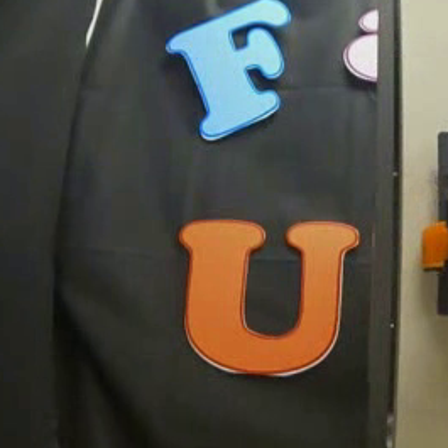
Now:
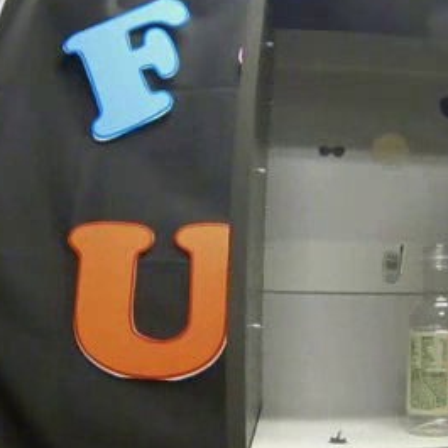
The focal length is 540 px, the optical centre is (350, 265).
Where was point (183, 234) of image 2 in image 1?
[294, 232]
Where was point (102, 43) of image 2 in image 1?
[205, 43]
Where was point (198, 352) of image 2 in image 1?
[309, 348]
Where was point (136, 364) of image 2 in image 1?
[246, 360]
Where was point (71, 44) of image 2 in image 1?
[174, 45]
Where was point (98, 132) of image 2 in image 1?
[206, 132]
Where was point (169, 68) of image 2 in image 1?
[274, 68]
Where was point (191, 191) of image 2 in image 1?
[301, 190]
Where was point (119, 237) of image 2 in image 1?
[230, 235]
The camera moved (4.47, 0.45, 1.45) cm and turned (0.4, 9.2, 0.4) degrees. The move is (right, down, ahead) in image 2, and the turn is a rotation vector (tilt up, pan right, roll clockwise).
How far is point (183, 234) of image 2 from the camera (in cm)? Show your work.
Match in image 1: (294, 232)
Lens distortion: too large to triangulate
Depth ~ 89.6 cm
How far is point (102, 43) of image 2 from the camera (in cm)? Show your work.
Match in image 1: (205, 43)
Lens distortion: too large to triangulate
Depth ~ 94.3 cm
